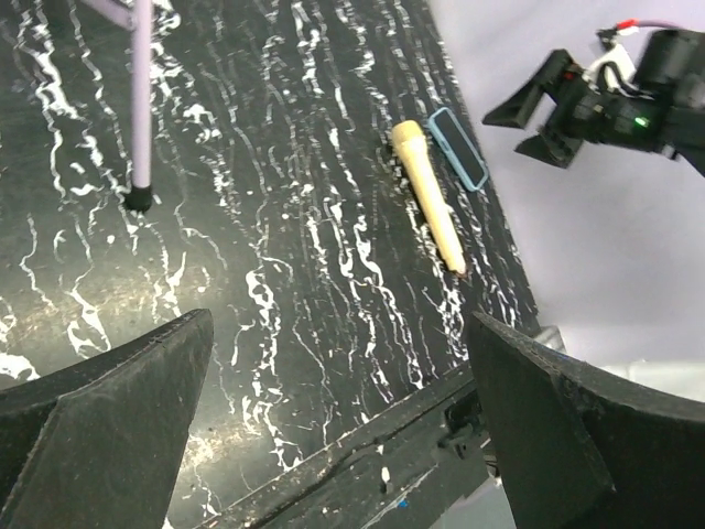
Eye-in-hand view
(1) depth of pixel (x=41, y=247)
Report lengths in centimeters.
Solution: 34.0 cm
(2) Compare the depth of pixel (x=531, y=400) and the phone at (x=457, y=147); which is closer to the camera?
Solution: pixel (x=531, y=400)
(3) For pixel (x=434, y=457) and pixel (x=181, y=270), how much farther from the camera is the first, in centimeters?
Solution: 14.6 cm
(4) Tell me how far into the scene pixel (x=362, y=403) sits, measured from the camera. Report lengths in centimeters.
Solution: 50.3 cm
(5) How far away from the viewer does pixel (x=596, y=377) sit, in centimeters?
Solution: 8.9 cm
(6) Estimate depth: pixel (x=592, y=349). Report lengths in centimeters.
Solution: 80.3 cm
